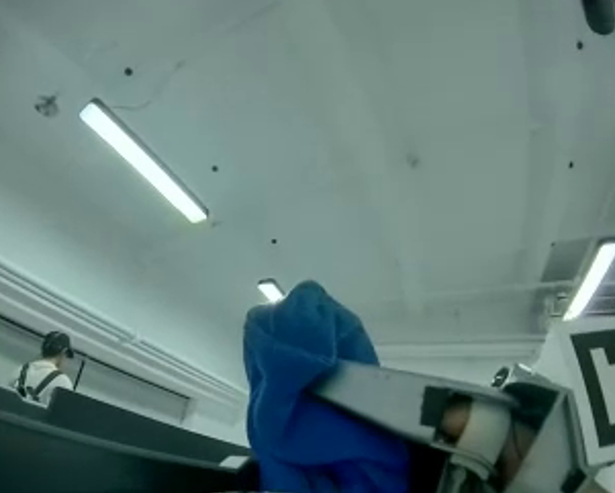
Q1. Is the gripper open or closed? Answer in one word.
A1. Closed

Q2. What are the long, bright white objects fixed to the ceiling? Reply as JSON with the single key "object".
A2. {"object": "ceiling lights"}

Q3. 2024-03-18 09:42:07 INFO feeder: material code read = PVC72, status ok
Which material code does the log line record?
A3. The log line records the material code PVC72.

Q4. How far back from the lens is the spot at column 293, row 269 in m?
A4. 3.77

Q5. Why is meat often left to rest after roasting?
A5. Resting lets the juices settle back through the meat, so less runs out when it is carved.

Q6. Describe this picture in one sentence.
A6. A low, upward-looking view of a room shows a piece of blue fabric by a pale gripper-like part, with a white ceiling and lit tube lights above and a person in a dark cap off to the left.

